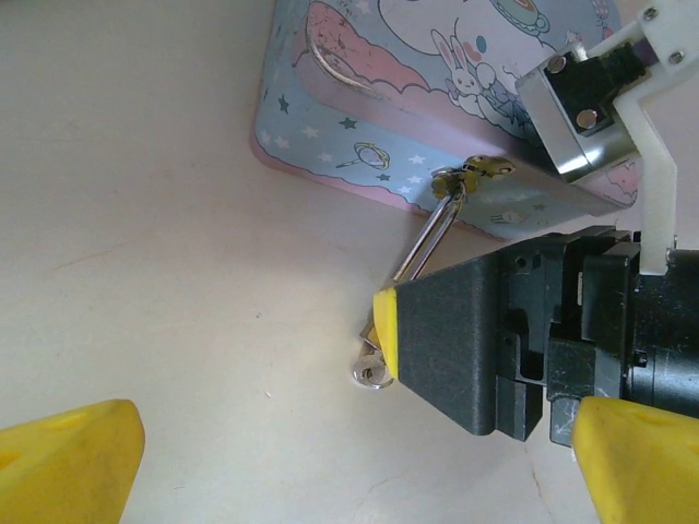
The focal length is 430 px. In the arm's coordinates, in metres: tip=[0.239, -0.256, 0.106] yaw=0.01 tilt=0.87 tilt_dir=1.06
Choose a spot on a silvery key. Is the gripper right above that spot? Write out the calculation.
Silvery key: at (372, 376)
Where the gripper would land: (240, 404)
Error right in the image ≈ 0.060 m
Error up in the image ≈ 0.010 m
Image right, in the arm's axes = (cos(yaw), sin(yaw)) = (cos(0.01), sin(0.01)) = (1.000, 0.010)
Image up, in the arm's axes = (-sin(yaw), cos(yaw)) = (-0.010, 1.000)
Move = error right · image right + error up · image up = 0.060 · (1.000, 0.010) + 0.010 · (-0.010, 1.000) = (0.060, 0.011) m
Goal = tip + move = (0.239, -0.256) + (0.060, 0.011) = (0.299, -0.245) m
Distance to move = √(0.060² + 0.011²) = 0.061 m
Lined up (within 0.02 m)? 0.061 ≥ 0.02, so no
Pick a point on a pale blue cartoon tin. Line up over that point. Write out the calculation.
Pale blue cartoon tin: at (360, 98)
Where the gripper would land: (240, 404)
Error right in the image ≈ 0.012 m
Error up in the image ≈ 0.096 m
Image right, in the arm's axes = (cos(yaw), sin(yaw)) = (cos(0.01), sin(0.01)) = (1.000, 0.010)
Image up, in the arm's axes = (-sin(yaw), cos(yaw)) = (-0.010, 1.000)
Move = error right · image right + error up · image up = 0.012 · (1.000, 0.010) + 0.096 · (-0.010, 1.000) = (0.011, 0.096) m
Goal = tip + move = (0.239, -0.256) + (0.011, 0.096) = (0.250, -0.160) m
Distance to move = √(0.011² + 0.096²) = 0.097 m
Lined up before the move (within 0.02 m)? 0.097 ≥ 0.02, so no
